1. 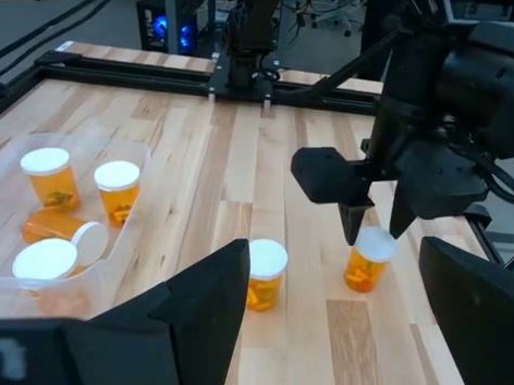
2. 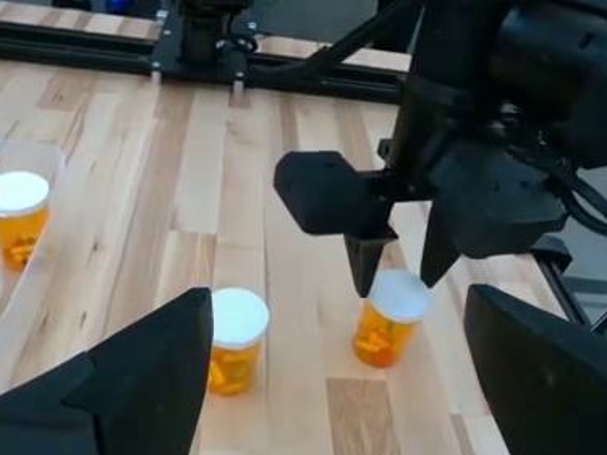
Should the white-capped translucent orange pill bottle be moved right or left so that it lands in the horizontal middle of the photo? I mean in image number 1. Left.
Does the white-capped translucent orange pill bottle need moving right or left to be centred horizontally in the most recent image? Left.
